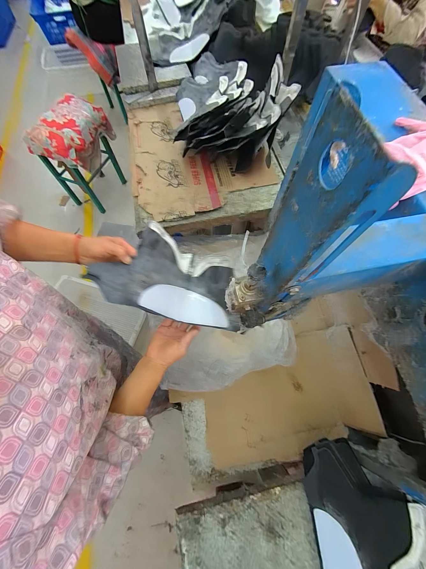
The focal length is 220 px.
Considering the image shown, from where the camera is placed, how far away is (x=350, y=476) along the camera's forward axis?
428 millimetres

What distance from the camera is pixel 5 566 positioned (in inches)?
5.53

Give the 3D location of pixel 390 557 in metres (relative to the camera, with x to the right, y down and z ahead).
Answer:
(0.312, 0.478, 0.378)

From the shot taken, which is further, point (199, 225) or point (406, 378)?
point (199, 225)

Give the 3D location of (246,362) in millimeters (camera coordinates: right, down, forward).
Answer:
(93, 218, 602)

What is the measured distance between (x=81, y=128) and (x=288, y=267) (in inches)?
58.78

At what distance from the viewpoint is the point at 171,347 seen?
430 mm

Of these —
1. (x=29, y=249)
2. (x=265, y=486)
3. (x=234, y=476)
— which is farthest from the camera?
(x=234, y=476)

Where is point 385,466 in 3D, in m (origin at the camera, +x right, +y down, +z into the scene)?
(0.312, 0.328, 0.390)

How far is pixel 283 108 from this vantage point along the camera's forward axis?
62.7 cm

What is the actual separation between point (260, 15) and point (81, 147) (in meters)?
1.123

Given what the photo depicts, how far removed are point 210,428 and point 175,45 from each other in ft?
4.793

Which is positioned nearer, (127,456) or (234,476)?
(127,456)

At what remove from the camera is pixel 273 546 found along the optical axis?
419 millimetres

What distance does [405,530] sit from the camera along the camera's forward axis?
1.248 feet

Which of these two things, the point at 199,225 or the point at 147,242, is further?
the point at 199,225

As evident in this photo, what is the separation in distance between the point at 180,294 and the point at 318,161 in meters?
0.354

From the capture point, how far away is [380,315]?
33.8cm

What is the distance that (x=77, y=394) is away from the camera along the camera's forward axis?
24.3cm

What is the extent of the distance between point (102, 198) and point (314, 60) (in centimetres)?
157.0

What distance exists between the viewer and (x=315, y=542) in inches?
16.55

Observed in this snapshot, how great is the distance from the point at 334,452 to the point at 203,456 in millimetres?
297

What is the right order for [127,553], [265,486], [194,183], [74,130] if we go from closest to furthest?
[265,486] < [194,183] < [127,553] < [74,130]
